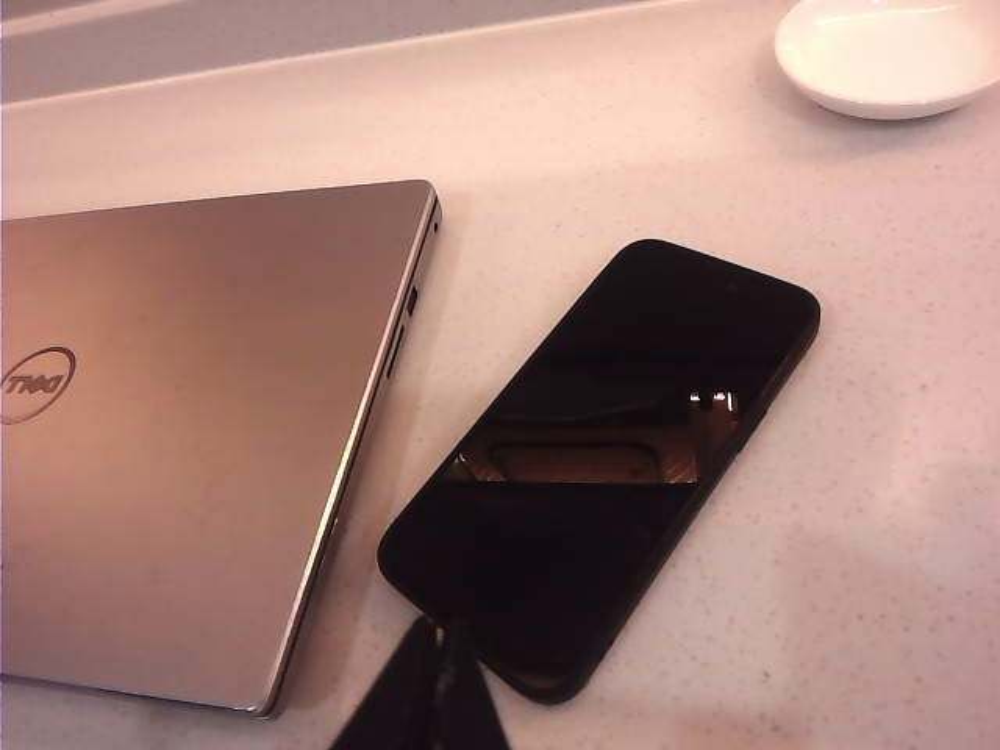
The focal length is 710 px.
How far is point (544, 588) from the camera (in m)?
0.214
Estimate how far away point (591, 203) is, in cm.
32.3
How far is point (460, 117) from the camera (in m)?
0.389
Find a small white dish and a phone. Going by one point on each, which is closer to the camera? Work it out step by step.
Small white dish: at (869, 58), depth ≈ 32.4 cm
Phone: at (536, 538), depth ≈ 22.3 cm
Comparison: 22.3 < 32.4
Closer to the camera: phone
